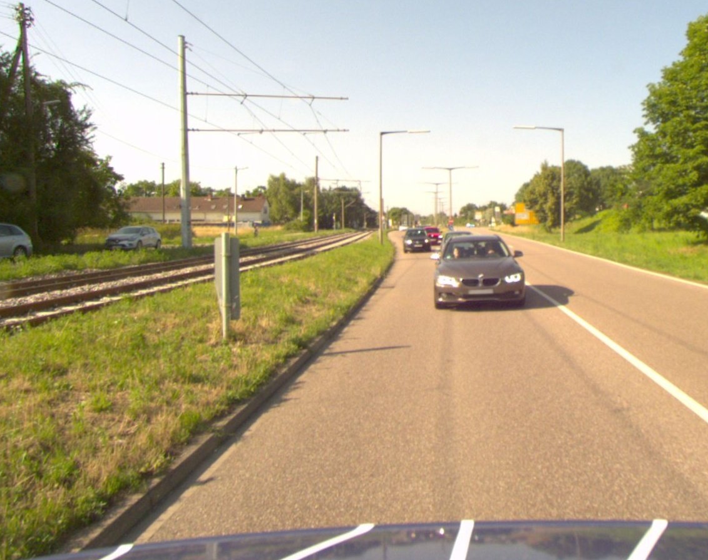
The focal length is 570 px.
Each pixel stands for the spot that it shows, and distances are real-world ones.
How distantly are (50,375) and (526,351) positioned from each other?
5255 millimetres

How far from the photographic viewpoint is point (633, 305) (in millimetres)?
10959

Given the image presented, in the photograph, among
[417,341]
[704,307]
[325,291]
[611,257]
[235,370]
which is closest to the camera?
[235,370]

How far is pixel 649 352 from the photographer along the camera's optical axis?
689cm

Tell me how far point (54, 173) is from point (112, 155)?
29.6m

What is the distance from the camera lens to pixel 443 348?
807cm

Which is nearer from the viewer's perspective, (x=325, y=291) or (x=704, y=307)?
(x=704, y=307)

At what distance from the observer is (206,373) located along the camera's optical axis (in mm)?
6296

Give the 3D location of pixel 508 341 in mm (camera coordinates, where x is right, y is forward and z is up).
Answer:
(2329, 8179, -911)

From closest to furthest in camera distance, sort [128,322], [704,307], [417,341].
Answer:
[128,322] → [417,341] → [704,307]

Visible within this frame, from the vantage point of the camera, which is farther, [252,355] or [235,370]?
[252,355]

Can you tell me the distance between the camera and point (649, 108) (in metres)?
23.2

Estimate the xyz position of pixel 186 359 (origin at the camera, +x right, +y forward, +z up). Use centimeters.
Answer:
(-166, 659, -82)

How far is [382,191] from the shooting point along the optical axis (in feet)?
140

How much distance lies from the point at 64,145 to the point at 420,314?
88.1 feet

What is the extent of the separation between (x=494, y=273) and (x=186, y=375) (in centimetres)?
654

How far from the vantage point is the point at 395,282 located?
18.2 metres

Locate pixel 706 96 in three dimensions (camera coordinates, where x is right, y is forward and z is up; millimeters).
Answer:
(15180, 21519, 7855)

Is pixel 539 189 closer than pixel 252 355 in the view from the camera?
No

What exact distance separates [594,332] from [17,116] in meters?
28.9

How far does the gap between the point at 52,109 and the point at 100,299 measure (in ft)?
74.6

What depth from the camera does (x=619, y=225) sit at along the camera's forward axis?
55607 mm

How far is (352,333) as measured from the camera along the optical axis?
9.75 m
